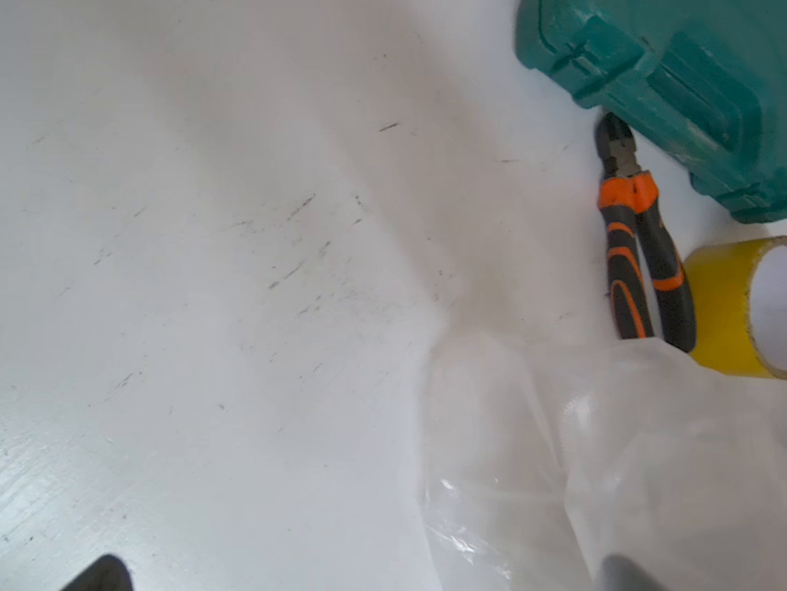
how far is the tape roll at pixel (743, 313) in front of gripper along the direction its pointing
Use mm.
around 204mm
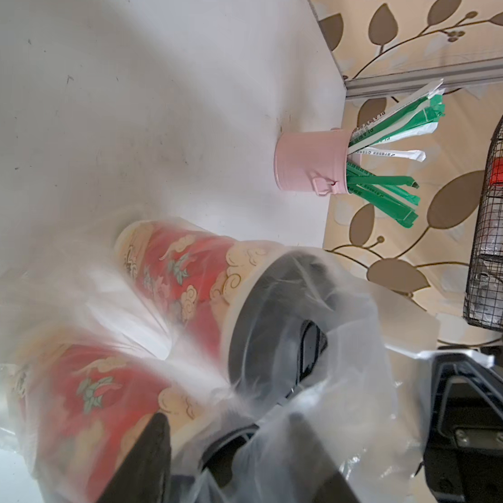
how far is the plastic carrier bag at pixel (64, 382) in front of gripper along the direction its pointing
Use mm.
around 54mm
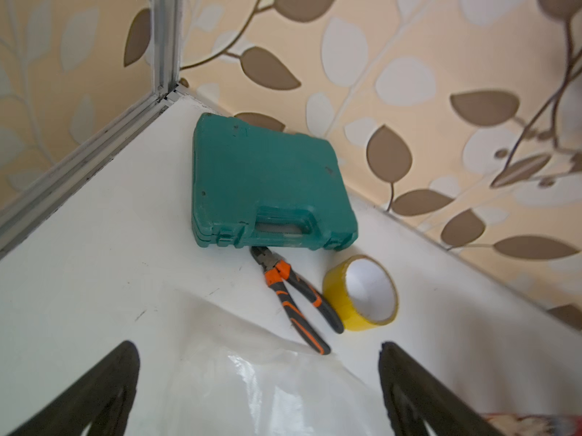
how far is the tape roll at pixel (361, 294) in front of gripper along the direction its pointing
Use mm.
around 210mm
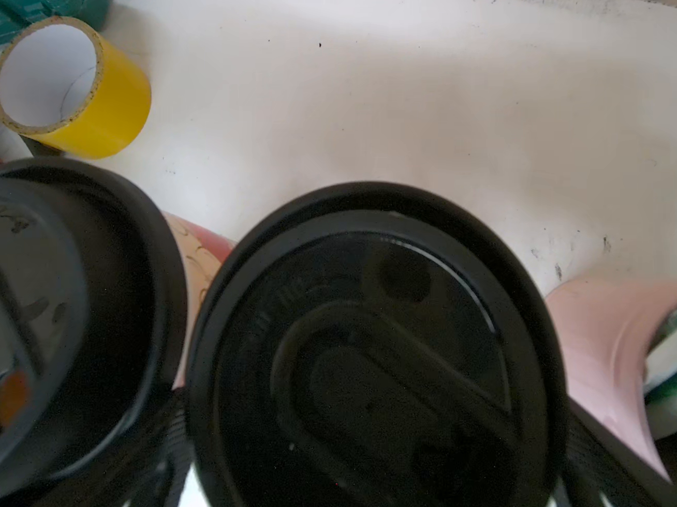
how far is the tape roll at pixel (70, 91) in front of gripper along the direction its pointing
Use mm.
around 243mm
